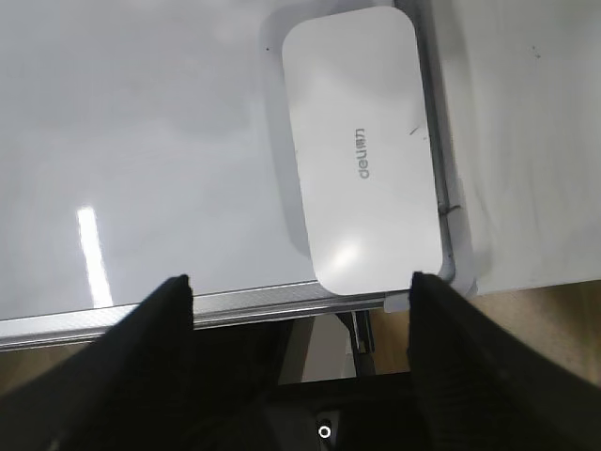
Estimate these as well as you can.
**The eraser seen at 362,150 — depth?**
0.206 m.

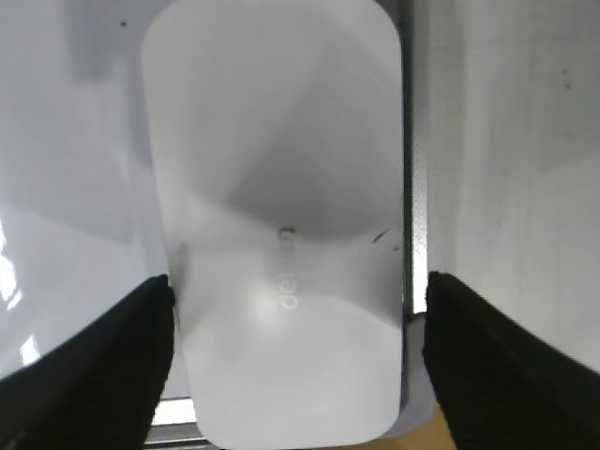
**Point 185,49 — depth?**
0.106 m.

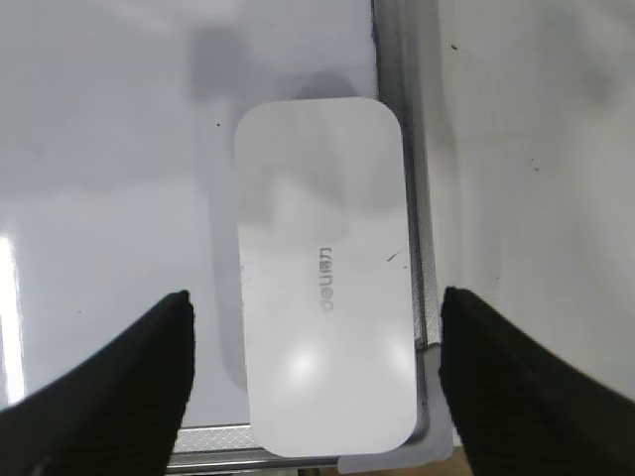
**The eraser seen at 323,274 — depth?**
0.169 m.

